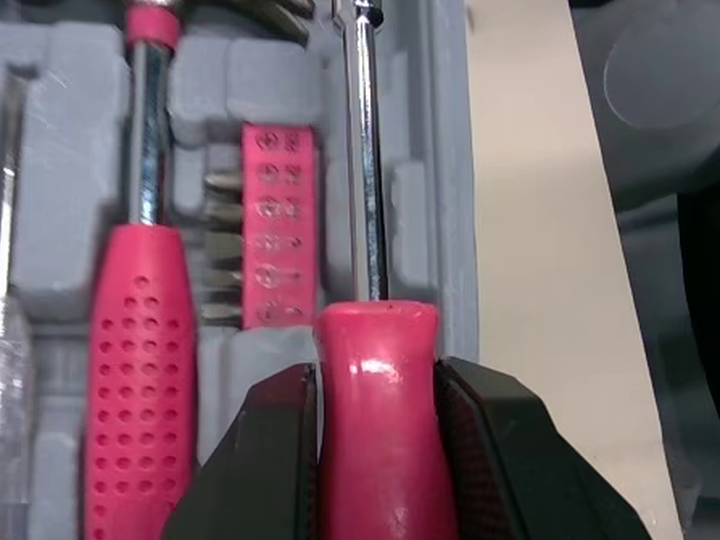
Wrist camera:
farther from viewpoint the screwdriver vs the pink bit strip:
the pink bit strip
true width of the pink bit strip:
17 mm
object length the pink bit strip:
46 mm
